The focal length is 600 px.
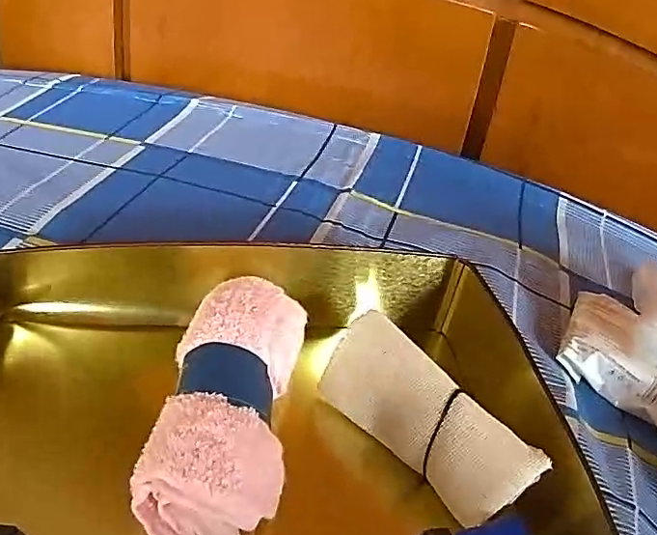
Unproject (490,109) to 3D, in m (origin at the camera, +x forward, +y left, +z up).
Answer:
(0.523, -0.152, 0.148)

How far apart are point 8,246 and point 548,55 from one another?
45.4 centimetres

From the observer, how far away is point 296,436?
25.5cm

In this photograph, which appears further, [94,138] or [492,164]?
[492,164]

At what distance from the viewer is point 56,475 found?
21.5 centimetres

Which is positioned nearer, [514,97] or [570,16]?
[570,16]

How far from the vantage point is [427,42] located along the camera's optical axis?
0.509m

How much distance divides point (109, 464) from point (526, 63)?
1.511ft

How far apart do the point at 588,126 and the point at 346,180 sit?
0.781 ft

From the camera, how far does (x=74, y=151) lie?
44.6 cm

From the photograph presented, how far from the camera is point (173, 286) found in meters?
0.286

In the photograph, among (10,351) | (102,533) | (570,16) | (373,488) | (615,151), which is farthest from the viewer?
(615,151)

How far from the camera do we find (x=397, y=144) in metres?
0.513

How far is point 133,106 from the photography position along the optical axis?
52.9cm

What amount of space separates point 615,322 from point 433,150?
234 millimetres

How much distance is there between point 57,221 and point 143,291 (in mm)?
124

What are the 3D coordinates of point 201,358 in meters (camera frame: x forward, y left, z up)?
(0.227, 0.050, -0.036)

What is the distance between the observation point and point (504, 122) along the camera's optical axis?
20.59 inches

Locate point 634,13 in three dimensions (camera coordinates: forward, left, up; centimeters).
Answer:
(42.8, -26.8, 22.5)

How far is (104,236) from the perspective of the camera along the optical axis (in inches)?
14.01

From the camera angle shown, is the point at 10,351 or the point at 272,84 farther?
the point at 272,84

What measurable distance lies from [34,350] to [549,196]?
1.377ft

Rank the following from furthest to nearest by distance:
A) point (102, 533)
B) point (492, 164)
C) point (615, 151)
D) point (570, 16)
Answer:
point (492, 164) → point (615, 151) → point (570, 16) → point (102, 533)
